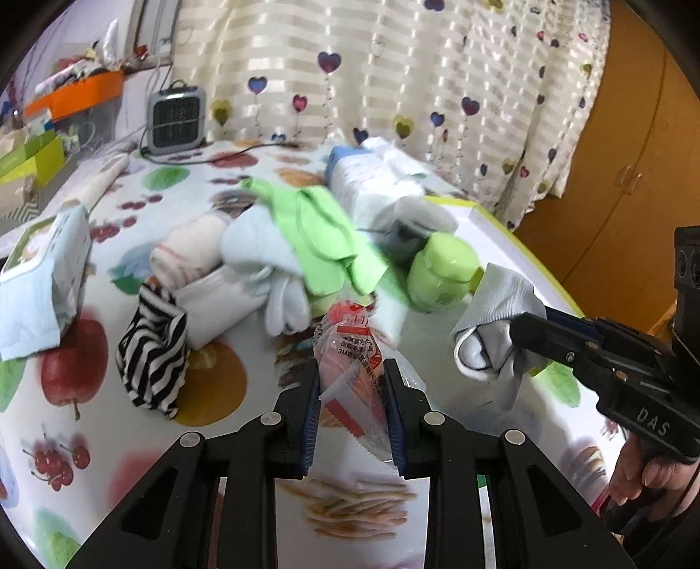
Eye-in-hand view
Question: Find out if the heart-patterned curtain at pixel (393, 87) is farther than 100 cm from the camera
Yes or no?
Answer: no

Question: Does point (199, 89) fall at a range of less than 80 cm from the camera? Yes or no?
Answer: yes

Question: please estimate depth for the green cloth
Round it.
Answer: 16 cm

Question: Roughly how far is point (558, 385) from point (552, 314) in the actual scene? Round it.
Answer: 16 cm

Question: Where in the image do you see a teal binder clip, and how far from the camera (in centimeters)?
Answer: can't see any teal binder clip

